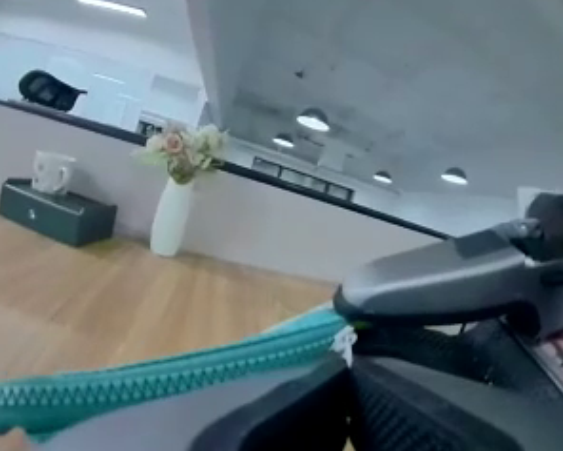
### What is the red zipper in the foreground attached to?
The zipper is teal, not red; it edges grey material.

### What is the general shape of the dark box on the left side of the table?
Rectangular, like a low block

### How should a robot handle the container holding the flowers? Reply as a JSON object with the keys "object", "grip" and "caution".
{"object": "white vase", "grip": "hold gently around the body", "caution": "keep it upright and avoid crushing the flowers"}

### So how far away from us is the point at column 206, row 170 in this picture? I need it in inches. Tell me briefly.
26.6 inches.

